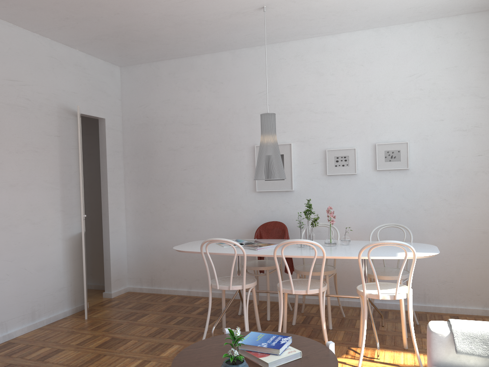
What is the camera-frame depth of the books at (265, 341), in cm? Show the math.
Edges: (242, 339), (288, 346)
Actual span across the line of sight ≈ 17.9 cm
Span in pixels = √((288 − 242)² + (346 − 339)²) = 47 px
Focal length ≈ 420 px
Depth = focal length × actual span ÷ span in pixels = 420 × 17.9 ÷ 47 = 160.0 cm
